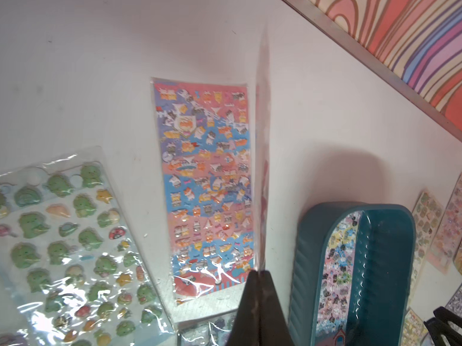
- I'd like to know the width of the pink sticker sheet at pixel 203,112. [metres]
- 0.09 m.
